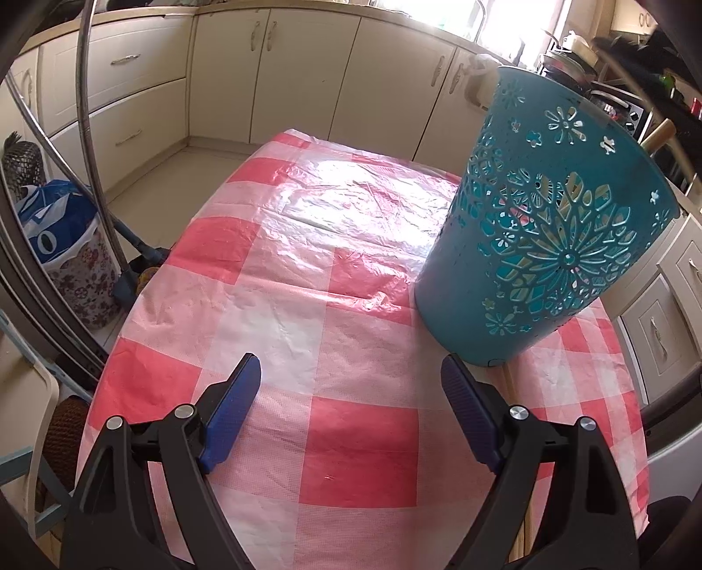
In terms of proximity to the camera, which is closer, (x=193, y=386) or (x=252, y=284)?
(x=193, y=386)

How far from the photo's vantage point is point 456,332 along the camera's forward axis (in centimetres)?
15.3

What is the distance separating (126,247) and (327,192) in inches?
30.09

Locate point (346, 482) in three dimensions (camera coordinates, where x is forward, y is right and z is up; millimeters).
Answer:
(98, -1, -89)

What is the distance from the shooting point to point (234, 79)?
84.1 centimetres

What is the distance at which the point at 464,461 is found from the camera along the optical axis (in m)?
0.115

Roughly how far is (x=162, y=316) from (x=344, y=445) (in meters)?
0.118

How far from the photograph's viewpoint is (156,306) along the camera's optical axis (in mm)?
126

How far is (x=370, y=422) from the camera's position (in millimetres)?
121

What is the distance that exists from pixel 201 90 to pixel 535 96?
4.540 feet

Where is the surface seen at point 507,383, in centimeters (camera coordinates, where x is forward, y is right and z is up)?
(15.6, 11.0, -6.9)

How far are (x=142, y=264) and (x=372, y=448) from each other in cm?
62.2

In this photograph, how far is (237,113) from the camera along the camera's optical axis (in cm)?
96.9

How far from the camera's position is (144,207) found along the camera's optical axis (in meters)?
0.771

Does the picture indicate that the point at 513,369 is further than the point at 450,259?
Yes

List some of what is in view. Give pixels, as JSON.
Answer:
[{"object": "wooden handle", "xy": [658, 133]}]

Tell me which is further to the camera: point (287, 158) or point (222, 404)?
point (287, 158)

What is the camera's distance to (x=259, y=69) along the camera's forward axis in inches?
31.84
